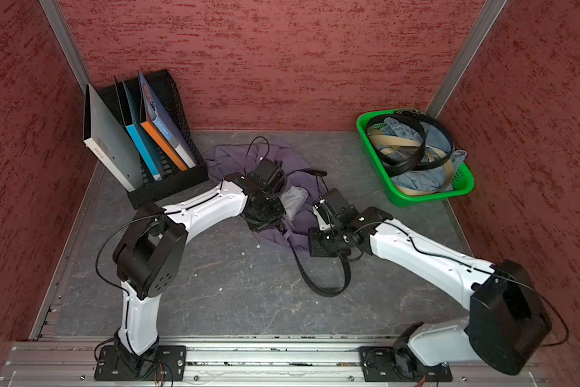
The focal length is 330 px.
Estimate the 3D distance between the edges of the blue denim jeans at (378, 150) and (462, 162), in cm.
24.8
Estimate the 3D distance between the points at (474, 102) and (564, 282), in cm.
52.4
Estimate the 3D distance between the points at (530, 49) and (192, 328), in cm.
106.8
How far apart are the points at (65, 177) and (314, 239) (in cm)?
75.6
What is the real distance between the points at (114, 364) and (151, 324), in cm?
23.5
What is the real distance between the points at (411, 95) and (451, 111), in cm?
13.7
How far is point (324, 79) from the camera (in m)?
1.08
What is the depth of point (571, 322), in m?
0.68
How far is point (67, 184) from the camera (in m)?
1.01
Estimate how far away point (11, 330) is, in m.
0.77
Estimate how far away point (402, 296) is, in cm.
86.0
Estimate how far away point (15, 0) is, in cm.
78.0
